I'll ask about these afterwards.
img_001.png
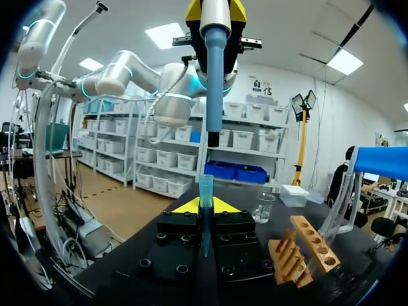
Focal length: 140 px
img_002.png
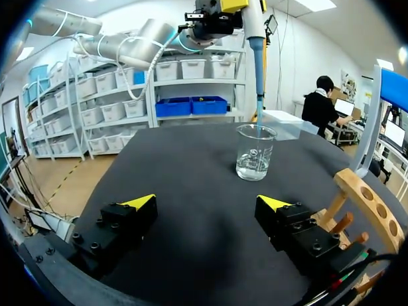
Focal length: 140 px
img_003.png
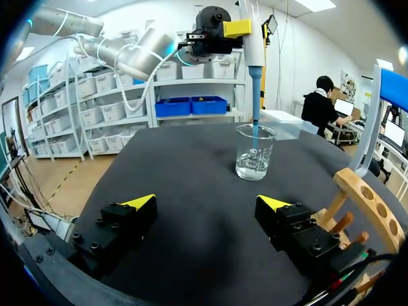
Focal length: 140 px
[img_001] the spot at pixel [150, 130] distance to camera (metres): 2.09
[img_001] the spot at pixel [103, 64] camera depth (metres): 2.35
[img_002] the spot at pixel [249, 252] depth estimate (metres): 0.12
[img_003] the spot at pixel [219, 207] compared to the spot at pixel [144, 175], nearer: spot at pixel [219, 207]
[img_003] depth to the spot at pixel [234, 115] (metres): 1.70
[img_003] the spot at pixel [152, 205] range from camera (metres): 0.11
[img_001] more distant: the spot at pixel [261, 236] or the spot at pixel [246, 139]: spot at pixel [246, 139]
